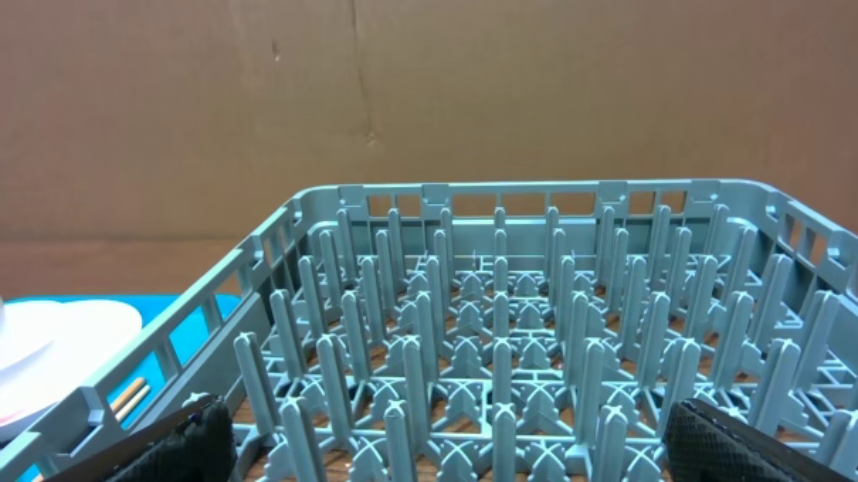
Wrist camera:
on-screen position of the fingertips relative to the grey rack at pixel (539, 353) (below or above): below
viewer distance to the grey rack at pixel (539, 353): 36.6 cm
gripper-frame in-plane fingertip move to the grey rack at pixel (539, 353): right by 7.0 cm; down by 15.4 cm
